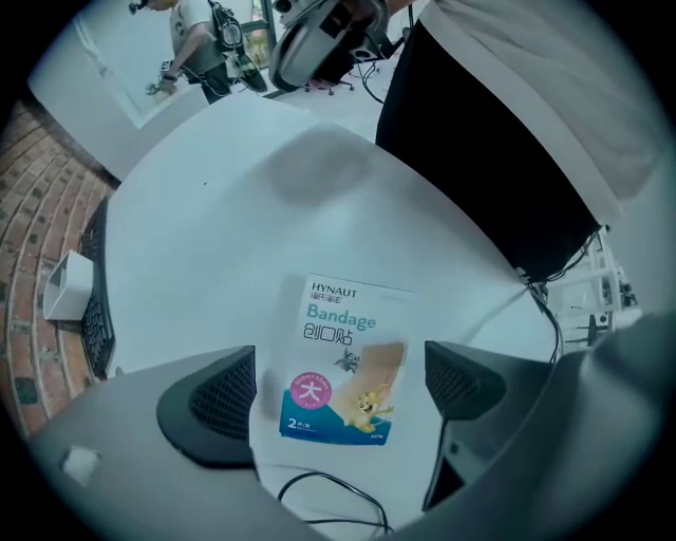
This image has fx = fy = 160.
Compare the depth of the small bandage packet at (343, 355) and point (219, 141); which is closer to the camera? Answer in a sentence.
Depth-wise, of the small bandage packet at (343, 355) and point (219, 141), the nearer is the small bandage packet at (343, 355).
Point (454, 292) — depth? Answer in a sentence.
Along the camera's viewing axis, point (454, 292) is 147 millimetres out.
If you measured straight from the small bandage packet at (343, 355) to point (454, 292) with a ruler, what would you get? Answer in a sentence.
The straight-line distance between the small bandage packet at (343, 355) and point (454, 292) is 129 millimetres.
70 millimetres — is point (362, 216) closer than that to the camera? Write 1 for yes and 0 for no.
0
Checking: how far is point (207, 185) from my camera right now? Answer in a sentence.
Measured from the camera, point (207, 185) is 166 millimetres away.
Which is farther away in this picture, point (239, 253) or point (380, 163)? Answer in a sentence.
Of point (239, 253) and point (380, 163), the more remote from the camera is point (380, 163).
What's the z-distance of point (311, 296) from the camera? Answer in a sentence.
Along the camera's viewing axis, point (311, 296) is 119 millimetres out.
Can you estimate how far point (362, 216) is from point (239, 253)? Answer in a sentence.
Measured in 3D, the distance from point (239, 253) to point (362, 216) is 132 millimetres.
